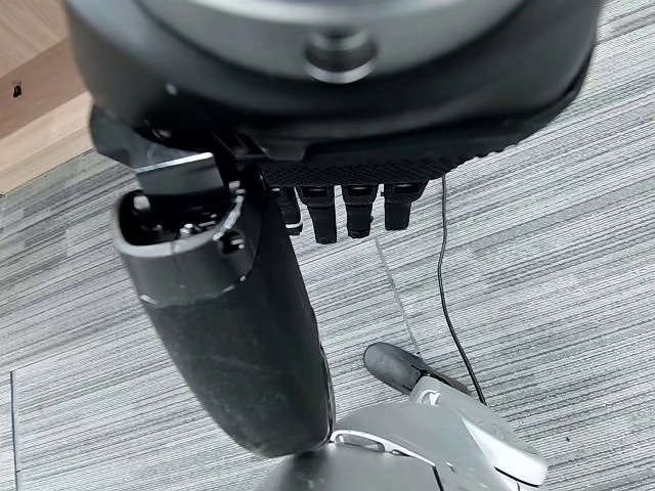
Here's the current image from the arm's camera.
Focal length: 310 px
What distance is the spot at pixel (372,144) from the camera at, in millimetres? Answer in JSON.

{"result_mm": 60}

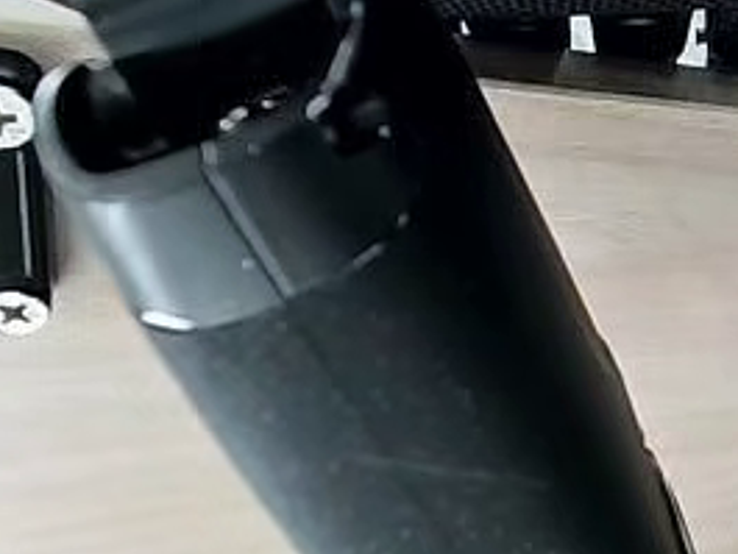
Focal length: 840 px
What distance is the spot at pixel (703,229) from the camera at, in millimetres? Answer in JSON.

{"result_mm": 153}

